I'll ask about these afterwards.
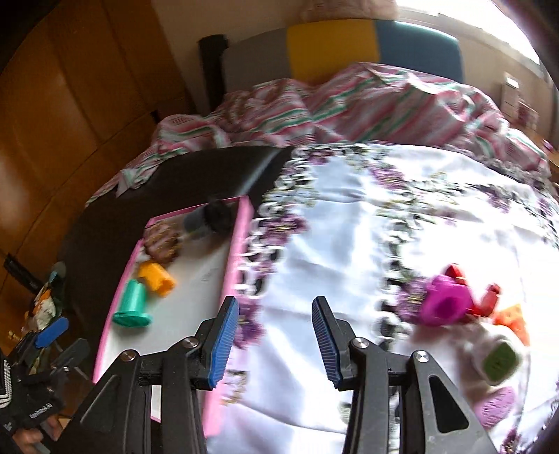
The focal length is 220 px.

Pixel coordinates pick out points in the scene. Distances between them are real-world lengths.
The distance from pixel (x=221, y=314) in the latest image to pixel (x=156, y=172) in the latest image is 65.3 cm.
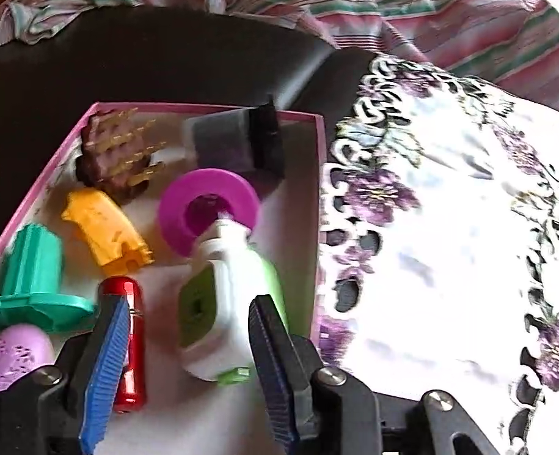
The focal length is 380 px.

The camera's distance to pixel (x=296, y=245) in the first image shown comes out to 26.8 cm.
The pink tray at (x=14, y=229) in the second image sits 19.9 cm from the camera.
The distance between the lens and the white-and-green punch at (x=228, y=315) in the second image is 15.1 cm.
